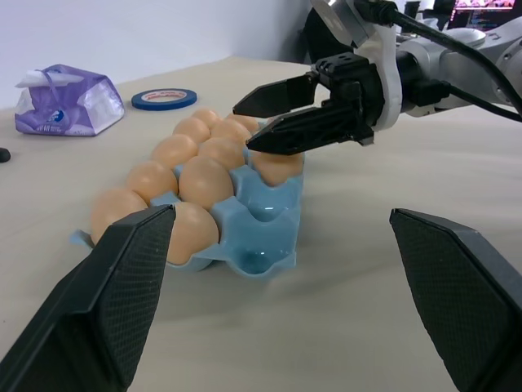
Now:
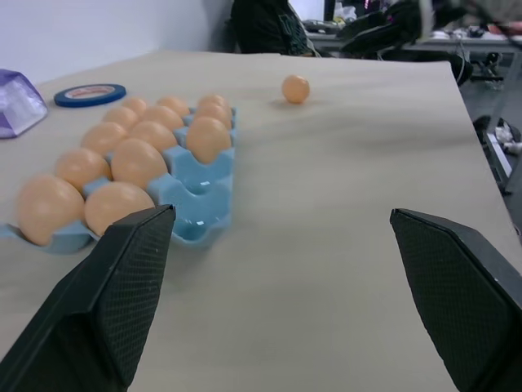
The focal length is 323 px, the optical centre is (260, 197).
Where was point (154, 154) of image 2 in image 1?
[222, 174]
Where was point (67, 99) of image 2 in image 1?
[143, 101]
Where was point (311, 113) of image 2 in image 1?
[383, 137]
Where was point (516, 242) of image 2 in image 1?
out of view
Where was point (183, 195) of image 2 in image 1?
[247, 222]
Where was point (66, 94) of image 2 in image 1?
[142, 96]
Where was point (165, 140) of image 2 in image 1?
[233, 158]
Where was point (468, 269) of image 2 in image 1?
on the gripper
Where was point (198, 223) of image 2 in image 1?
[261, 253]
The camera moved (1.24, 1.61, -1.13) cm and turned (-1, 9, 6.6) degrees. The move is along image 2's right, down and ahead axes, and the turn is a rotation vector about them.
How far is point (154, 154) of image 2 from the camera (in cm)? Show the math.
In image 1: (222, 174)
Lens distortion: small
Corrected for the turn = (222, 174) rotated by (1, -9, -6.6) degrees = (166, 175)
Disparity in y = 175 - 154 = 21 px
Pixels from centre = 175 - 197 = -22 px
Depth = (focal length * move down - pixels from centre * move ahead) / disparity = (323 * 1.61 - (-22) * (-1.13)) / 21 = (520.03 - 24.86) / 21 = 495.17 / 21 = 23.6 cm
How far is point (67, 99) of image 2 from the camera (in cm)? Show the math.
In image 1: (143, 101)
Lens distortion: small
Corrected for the turn = (143, 101) rotated by (1, -9, -6.6) degrees = (69, 106)
Disparity in y = 106 - 99 = 7 px, too small to triangulate
Depth by eye ~ 50.8 cm
